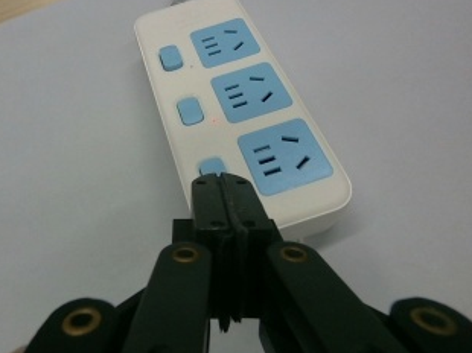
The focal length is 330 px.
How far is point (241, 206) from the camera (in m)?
0.091
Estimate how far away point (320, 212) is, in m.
0.138
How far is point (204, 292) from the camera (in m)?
0.060
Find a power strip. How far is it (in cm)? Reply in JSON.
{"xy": [242, 131], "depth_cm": 16.2}
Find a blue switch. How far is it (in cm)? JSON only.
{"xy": [171, 54], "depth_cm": 19.4}
